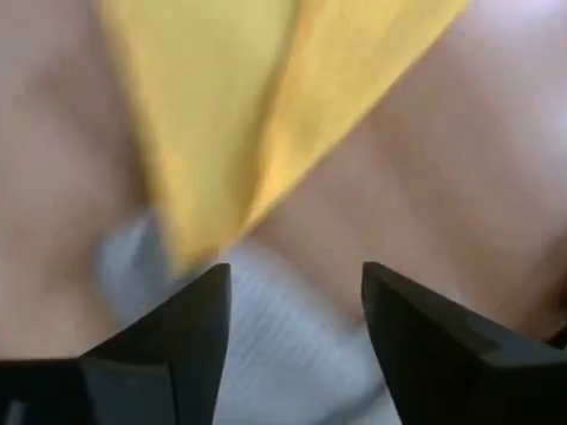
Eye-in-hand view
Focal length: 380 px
Who is nearer to the camera, the surface at <77, 302> or the surface at <463, 300>? Answer: Of the surface at <77, 302> and the surface at <463, 300>, nearest the camera position is the surface at <77, 302>.
How do the surface at <331, 184> and the surface at <548, 272> compare, which is closer to the camera? Answer: Checking the surface at <331, 184> against the surface at <548, 272>, the one with less depth is the surface at <331, 184>.
The surface at <489, 337> and the surface at <178, 36>: which of them is farther from the lens? Answer: Between the surface at <489, 337> and the surface at <178, 36>, the object deeper in the scene is the surface at <178, 36>.
